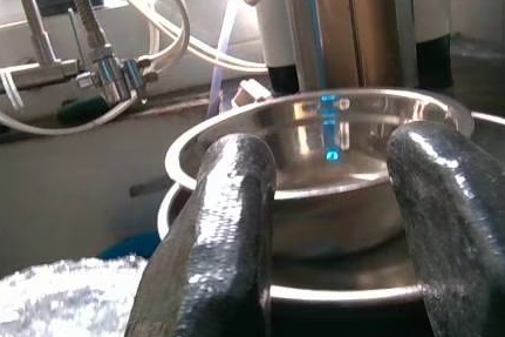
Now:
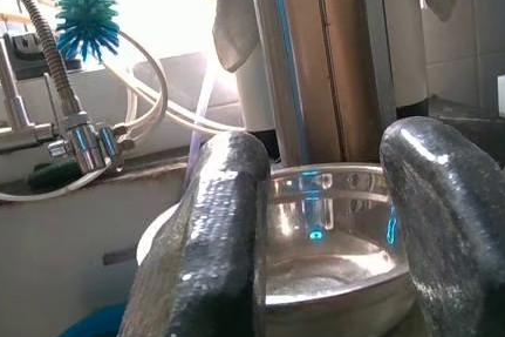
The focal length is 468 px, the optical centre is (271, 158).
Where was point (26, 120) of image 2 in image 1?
[52, 56]
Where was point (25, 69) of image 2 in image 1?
[49, 6]
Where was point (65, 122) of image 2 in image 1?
[91, 54]
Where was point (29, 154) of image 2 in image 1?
[57, 89]
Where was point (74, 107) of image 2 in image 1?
[99, 39]
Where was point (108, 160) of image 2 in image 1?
[133, 93]
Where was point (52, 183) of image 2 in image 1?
[80, 117]
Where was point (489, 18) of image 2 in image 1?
out of view
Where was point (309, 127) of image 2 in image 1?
[329, 59]
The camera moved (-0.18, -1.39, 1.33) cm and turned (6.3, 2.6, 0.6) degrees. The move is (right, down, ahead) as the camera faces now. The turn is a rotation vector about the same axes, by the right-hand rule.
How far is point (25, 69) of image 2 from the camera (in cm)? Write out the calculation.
Match in image 1: (49, 6)
Lens distortion: small
Without the rotation = (49, 6) rotated by (-6.3, -2.6, -0.6) degrees = (28, 61)
Parallax in y = 61 - 69 = -8 px, too small to triangulate
Estimated depth ≈ 58.0 cm
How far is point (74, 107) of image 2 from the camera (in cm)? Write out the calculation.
Match in image 1: (99, 39)
Lens distortion: small
Without the rotation = (99, 39) rotated by (-6.3, -2.6, -0.6) degrees = (77, 93)
Parallax in y = 93 - 107 = -14 px
Pixels from centre = 93 - 158 = -65 px
Depth = (focal length * move down - pixels from centre * move ahead) / parallax = (468 * (-1.39) - (-65) * 1.33) / (-14) = (-650.52 - (-86.45)) / (-14) = -564.07 / (-14) = 40.3 cm
